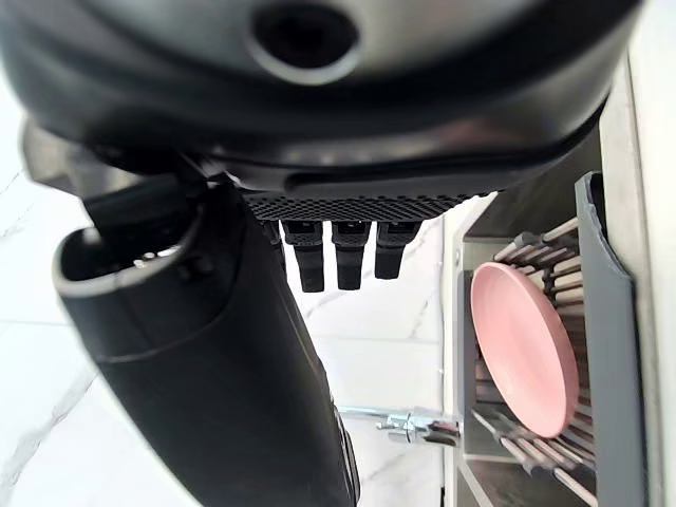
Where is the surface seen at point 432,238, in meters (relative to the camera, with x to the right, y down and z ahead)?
(0.191, -0.052, 0.635)

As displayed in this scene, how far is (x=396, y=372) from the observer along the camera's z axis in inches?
23.01

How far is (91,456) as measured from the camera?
1.839 ft

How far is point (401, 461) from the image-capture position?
53.1 cm

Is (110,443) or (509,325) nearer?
(509,325)

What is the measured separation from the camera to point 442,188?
0.069 meters

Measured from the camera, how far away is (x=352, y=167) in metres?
0.061

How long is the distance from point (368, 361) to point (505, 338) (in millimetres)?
274

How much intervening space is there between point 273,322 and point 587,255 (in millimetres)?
200

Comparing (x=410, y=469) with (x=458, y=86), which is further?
(x=410, y=469)

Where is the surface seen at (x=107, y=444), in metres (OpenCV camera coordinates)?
(-0.406, 0.318, 0.561)

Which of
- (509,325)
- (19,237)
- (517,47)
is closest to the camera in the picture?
(517,47)

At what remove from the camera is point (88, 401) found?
578mm

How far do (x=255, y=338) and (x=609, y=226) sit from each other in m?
0.207

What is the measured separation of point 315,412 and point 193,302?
0.133 ft

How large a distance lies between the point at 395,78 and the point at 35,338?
83.4 cm

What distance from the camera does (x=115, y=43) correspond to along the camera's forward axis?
4.1cm

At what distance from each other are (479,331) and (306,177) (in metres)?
0.412

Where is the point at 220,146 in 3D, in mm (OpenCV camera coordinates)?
(-19, -20, 53)

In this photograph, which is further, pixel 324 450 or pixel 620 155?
pixel 620 155

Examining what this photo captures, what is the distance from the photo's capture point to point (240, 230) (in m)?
0.060

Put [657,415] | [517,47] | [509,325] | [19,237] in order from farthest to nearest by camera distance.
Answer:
[19,237]
[509,325]
[657,415]
[517,47]

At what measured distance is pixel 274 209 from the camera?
9.6 cm
